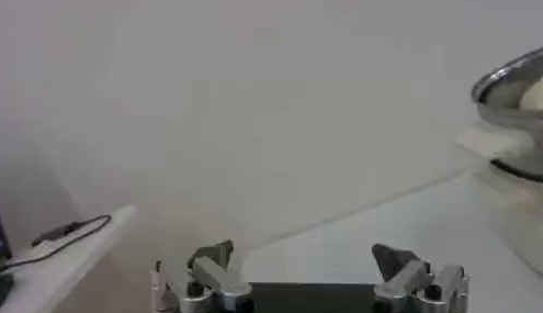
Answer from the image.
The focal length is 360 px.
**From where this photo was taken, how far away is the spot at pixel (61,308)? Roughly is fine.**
92 centimeters

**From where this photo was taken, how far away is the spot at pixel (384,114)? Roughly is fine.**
68 centimeters

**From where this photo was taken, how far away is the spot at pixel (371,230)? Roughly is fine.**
66 centimeters

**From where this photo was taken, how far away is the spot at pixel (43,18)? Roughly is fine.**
70 centimeters

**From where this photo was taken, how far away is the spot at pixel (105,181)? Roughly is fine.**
79 centimeters

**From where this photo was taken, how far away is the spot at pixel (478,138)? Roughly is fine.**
36 centimeters

